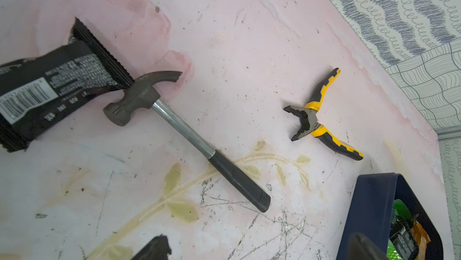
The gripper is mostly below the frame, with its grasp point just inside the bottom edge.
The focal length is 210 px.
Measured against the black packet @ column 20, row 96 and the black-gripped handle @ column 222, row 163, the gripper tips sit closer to the black-gripped handle.
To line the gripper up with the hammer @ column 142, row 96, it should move ninety-one millimetres to the left and thirty-three millimetres up.
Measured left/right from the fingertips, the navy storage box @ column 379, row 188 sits one hundred seventy-seven millimetres to the right.
